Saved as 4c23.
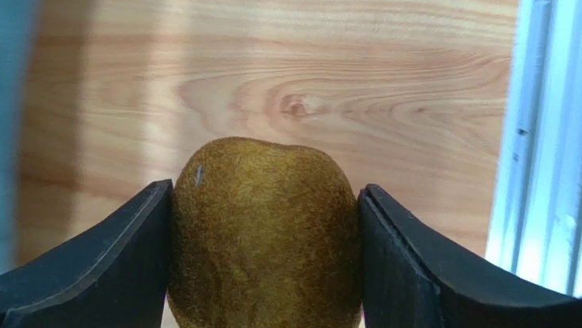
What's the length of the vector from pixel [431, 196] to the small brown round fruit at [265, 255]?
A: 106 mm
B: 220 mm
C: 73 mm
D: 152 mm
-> A
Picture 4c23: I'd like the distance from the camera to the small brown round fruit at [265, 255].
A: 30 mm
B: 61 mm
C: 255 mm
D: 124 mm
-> D
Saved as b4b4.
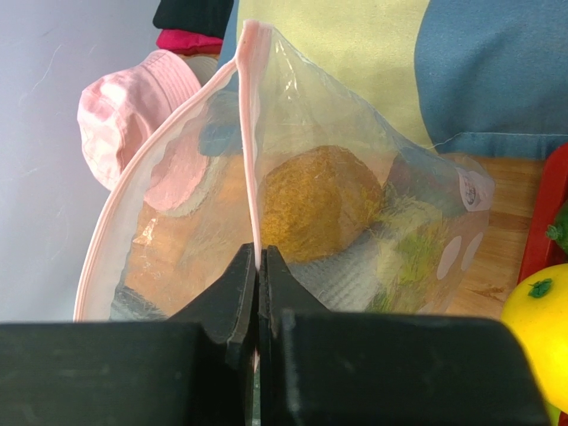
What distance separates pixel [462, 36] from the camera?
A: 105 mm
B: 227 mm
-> B
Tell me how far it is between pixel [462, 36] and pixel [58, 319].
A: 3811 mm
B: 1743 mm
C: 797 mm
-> C
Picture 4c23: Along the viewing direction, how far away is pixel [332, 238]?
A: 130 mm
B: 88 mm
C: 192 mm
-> A
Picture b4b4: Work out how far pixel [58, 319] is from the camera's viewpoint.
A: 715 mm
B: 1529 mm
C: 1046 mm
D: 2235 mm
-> A
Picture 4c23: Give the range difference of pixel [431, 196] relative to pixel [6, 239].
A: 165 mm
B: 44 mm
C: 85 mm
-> B
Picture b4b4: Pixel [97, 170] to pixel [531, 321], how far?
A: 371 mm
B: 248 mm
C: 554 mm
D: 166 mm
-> C
